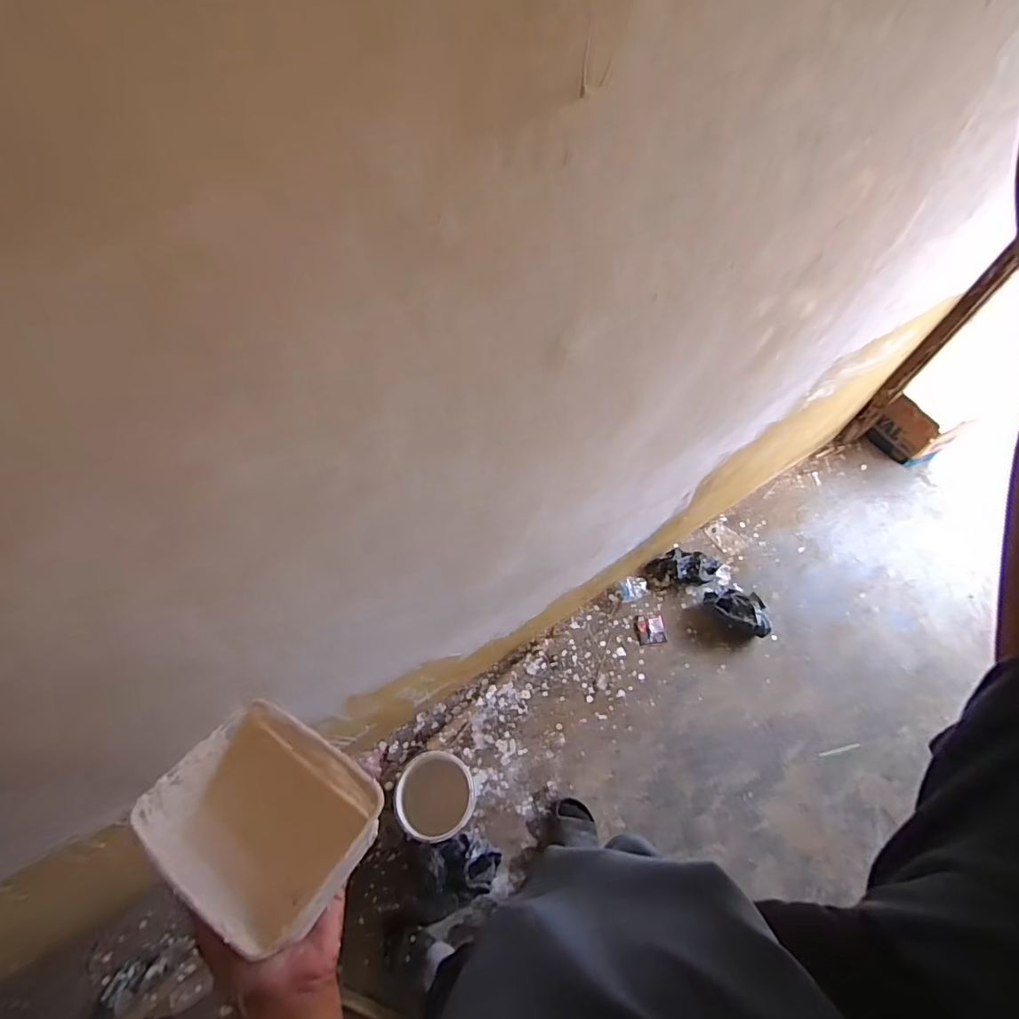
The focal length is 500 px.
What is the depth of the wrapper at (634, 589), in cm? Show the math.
Opposite edges: (616, 589), (648, 590)
True size ≈ 10.3 cm
Size in pixels = √((648 − 616)² + (590 − 589)²) = 32 px
Distance from the camera = focal length × true size / size in pixels = 500 × 10.3 / 32 = 160.9 cm
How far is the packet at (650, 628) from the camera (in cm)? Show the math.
Opposite edges: (634, 629), (665, 629)
True size ≈ 9.7 cm
Size in pixels = 665 − 634 = 31 px
Distance from the camera = focal length × true size / size in pixels = 500 × 9.7 / 31 = 156.5 cm
